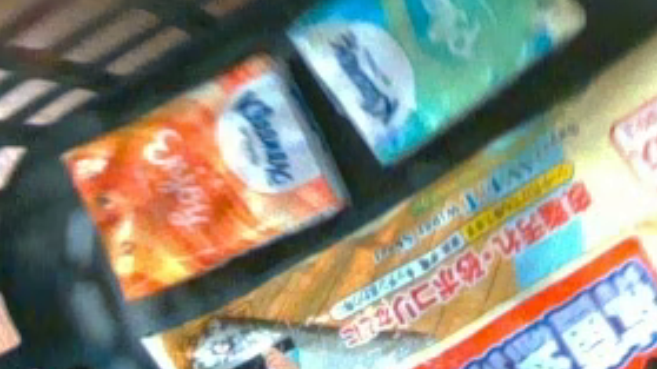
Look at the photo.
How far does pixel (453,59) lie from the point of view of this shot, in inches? About 8.6 inches.
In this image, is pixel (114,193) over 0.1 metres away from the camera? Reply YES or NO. YES
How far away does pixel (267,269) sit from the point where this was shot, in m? Roughly 0.267 metres from the viewpoint.
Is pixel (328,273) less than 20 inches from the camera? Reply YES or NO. YES
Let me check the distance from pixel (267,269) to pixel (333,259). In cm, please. I get 4.3 centimetres.
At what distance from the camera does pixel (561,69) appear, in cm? Close to 24.3 centimetres.
